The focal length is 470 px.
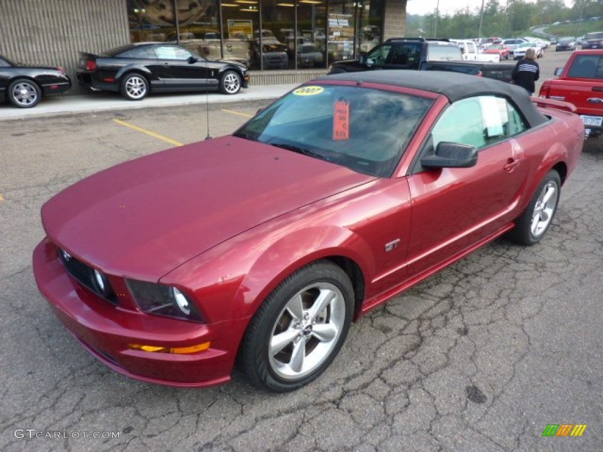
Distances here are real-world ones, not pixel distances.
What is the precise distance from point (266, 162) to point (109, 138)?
634 cm

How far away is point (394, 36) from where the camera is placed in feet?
62.6

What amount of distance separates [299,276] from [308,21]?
645 inches

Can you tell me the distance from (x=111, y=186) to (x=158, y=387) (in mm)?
1220

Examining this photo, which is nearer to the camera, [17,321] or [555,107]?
[17,321]

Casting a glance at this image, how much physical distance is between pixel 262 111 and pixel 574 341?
2.84 metres

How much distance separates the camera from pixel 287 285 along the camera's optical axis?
224cm

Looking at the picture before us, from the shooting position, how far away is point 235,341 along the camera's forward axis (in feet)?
7.00

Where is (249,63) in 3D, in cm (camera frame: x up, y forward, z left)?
(556, 1603, 177)

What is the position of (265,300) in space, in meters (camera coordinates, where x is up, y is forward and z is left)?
(-0.35, 2.19, 0.17)

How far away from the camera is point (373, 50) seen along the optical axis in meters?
13.1

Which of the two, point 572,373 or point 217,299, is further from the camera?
point 572,373

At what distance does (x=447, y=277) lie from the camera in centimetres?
379

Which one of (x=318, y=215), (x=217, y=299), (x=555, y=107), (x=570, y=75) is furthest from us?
(x=570, y=75)

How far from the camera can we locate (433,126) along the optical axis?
2.97m

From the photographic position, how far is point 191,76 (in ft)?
41.0

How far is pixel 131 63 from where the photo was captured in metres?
11.5

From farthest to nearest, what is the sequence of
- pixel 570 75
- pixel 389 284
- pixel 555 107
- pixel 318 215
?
pixel 570 75 > pixel 555 107 > pixel 389 284 > pixel 318 215

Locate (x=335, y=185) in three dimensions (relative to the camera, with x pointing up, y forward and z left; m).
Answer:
(0.23, 2.65, -0.19)

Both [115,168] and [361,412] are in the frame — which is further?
[115,168]

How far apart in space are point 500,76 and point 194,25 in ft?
29.9

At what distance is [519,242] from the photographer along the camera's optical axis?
167 inches

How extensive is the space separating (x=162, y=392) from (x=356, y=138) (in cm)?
192
